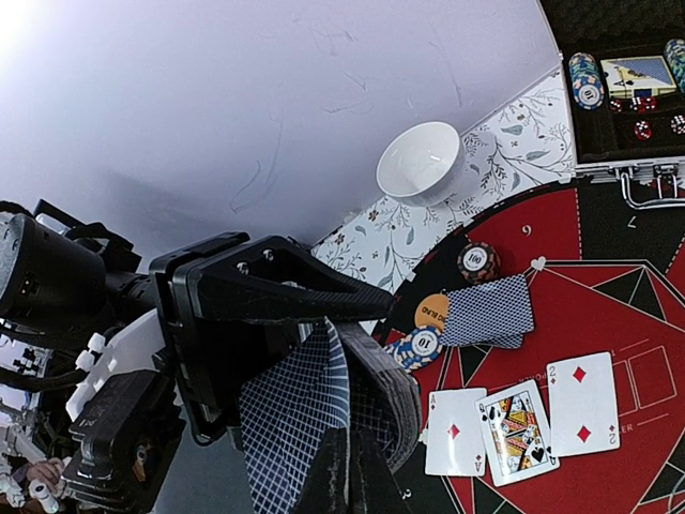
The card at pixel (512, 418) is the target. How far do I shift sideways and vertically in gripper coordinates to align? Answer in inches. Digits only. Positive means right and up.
5.9, -6.5
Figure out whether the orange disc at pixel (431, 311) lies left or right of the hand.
right
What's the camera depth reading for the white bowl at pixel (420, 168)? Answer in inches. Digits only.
18.2
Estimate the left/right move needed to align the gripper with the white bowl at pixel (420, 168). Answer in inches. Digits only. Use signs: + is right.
3.9
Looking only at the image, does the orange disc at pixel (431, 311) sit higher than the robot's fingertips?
yes
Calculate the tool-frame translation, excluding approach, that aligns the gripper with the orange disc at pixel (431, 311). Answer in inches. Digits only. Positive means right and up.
3.7, -5.2
